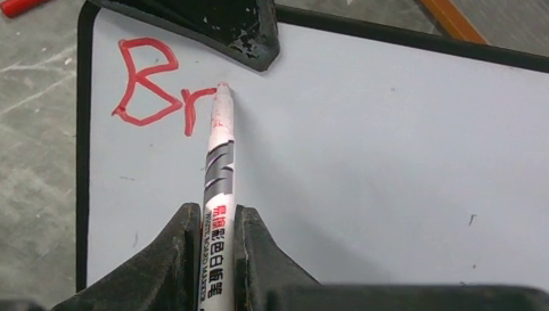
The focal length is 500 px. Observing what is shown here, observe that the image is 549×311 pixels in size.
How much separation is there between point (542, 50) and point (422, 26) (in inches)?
4.85

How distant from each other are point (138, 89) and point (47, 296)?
0.18m

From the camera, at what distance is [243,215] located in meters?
0.14

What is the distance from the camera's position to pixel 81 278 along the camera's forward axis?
0.25 m

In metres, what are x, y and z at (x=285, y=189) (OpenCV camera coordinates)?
(0.005, 0.016, 0.230)

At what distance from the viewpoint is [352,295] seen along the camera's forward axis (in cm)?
3.6

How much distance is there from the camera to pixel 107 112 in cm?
20.0

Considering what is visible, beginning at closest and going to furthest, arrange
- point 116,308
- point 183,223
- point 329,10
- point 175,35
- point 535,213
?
1. point 116,308
2. point 183,223
3. point 175,35
4. point 535,213
5. point 329,10

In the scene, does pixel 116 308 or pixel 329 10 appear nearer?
pixel 116 308

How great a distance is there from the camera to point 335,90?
0.665 feet

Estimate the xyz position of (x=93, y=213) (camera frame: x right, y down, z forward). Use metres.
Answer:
(-0.087, 0.028, 0.230)

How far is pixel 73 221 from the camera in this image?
0.32 metres

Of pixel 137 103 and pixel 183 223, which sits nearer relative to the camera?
pixel 183 223

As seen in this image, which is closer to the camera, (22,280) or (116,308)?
(116,308)

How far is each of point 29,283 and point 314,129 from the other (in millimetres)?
216

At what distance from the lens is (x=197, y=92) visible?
0.649 ft

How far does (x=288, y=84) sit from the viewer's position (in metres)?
0.20

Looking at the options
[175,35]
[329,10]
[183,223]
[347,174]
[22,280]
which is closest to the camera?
[183,223]

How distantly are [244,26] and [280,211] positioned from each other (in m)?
0.10

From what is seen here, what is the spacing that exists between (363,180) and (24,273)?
222mm

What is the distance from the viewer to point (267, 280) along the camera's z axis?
0.298 ft

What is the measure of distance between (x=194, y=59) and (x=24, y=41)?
231 millimetres

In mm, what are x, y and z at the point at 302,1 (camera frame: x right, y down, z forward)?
(23, -134, 432)
